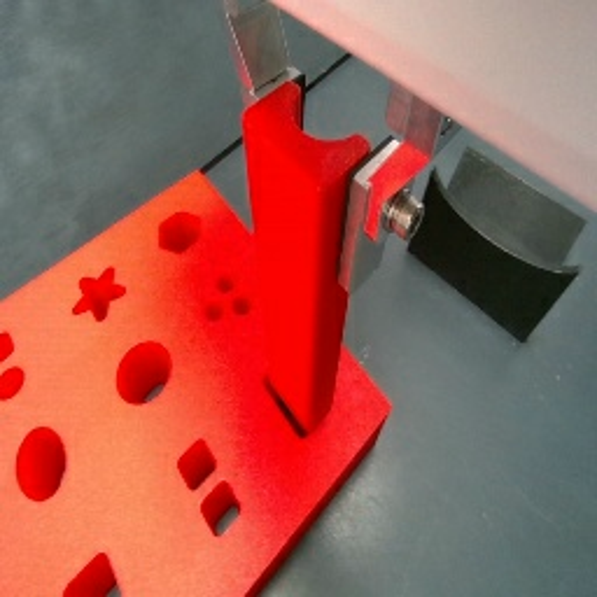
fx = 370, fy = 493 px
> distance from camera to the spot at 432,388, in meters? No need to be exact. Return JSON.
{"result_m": 0.30}
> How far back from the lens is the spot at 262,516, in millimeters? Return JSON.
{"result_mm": 206}
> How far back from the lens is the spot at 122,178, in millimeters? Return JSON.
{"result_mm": 350}
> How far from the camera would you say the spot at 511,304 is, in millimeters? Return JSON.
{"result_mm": 304}
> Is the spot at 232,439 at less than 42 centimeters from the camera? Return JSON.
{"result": true}
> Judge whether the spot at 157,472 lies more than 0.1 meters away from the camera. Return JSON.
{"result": true}
